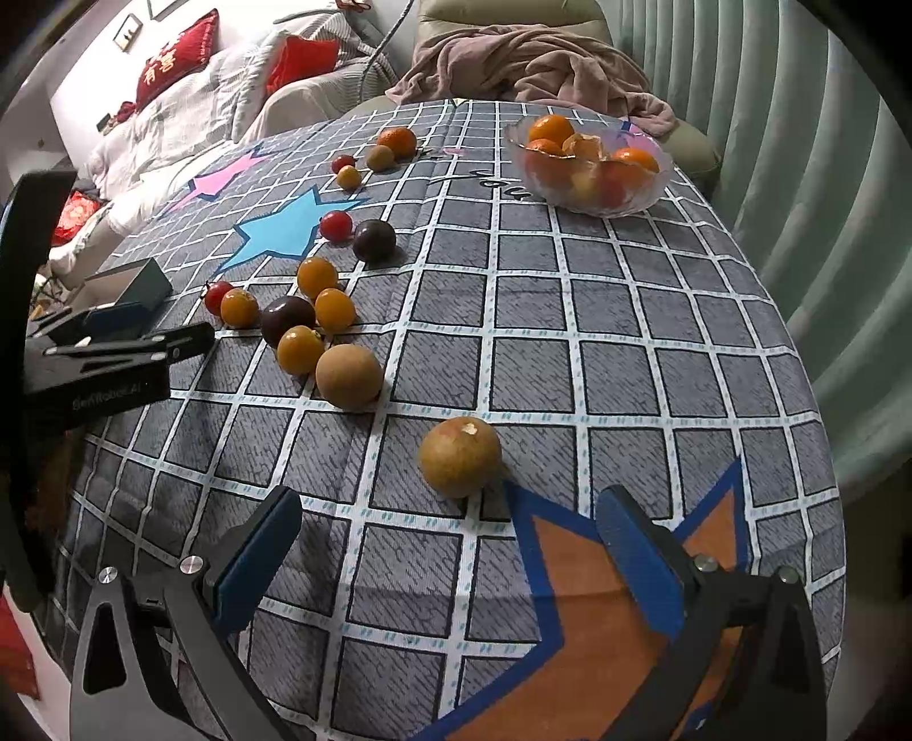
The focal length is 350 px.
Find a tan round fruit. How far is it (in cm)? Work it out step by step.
Position in the image: (460, 454)
Edges: (421, 471), (499, 442)
Size in pixels = √((499 − 421)² + (471 − 442)²) = 83 px
True size ≈ 2.7 cm
Distance = focal length × true size / size in pixels = 350 × 2.7 / 83 = 11.4 cm
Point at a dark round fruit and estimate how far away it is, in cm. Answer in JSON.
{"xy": [286, 312], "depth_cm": 15.1}
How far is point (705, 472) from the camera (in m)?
0.111
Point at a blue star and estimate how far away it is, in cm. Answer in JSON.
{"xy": [277, 235], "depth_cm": 23.0}
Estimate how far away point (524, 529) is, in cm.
11.0
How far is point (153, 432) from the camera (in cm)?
14.3
